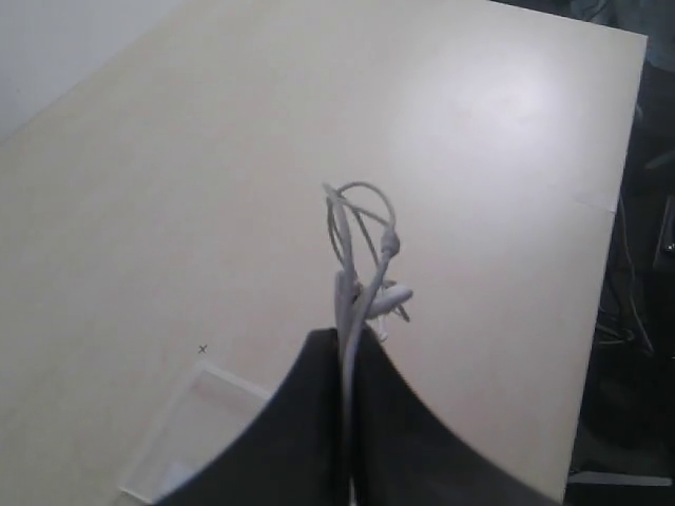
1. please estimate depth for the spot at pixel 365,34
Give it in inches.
approximately 31.5 in
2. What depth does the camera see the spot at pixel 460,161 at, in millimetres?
approximately 622 mm
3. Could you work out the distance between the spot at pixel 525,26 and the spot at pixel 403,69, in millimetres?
approximately 226 mm
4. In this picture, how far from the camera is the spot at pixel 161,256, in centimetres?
approximately 53.4 cm
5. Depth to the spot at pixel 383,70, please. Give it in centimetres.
approximately 74.0 cm
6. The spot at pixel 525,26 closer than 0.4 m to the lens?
no
